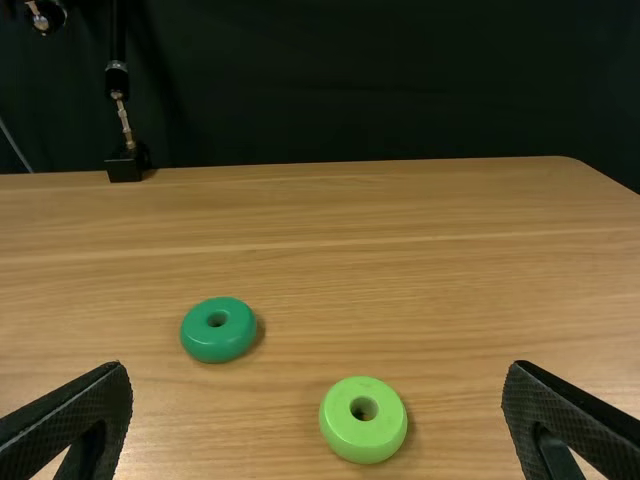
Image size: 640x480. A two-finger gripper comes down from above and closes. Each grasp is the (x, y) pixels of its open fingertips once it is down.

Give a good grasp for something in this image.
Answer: [[303, 417], [423, 437]]

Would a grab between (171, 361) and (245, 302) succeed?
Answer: Yes

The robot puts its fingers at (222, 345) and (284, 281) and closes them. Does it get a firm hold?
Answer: No

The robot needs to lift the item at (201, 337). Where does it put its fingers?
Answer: [[167, 348], [269, 323]]

